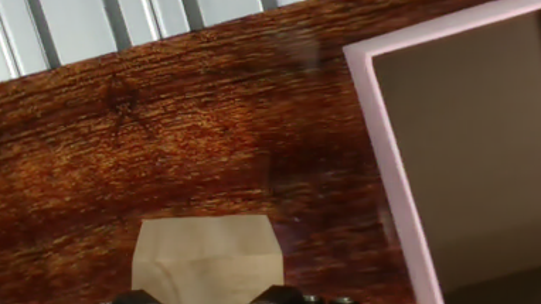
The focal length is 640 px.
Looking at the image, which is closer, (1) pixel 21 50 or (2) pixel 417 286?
(1) pixel 21 50

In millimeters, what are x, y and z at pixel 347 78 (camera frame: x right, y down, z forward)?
(40, -38, 338)

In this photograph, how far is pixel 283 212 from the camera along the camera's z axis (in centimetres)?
35.1

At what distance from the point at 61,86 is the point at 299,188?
5.50 inches

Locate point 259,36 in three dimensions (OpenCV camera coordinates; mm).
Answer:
(-5, -61, 333)

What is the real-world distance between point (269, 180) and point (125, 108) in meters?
0.087

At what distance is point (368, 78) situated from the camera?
0.269m

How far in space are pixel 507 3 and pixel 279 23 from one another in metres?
0.107

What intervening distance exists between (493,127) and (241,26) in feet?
0.460

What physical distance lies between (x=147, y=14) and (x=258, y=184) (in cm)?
10.8

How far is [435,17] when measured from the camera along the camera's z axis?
0.333 m

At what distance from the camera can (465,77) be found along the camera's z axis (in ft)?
1.105

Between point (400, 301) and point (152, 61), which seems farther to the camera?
point (400, 301)

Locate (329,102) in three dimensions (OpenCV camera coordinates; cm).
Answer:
(3.1, -2.6, 34.0)

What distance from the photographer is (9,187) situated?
0.345m

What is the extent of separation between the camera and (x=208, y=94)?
0.338 m

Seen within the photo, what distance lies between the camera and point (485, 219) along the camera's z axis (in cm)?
35.2

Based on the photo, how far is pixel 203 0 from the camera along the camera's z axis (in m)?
0.329

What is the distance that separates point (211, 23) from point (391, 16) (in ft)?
0.303

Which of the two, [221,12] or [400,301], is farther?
[400,301]

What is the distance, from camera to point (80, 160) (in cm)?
34.3
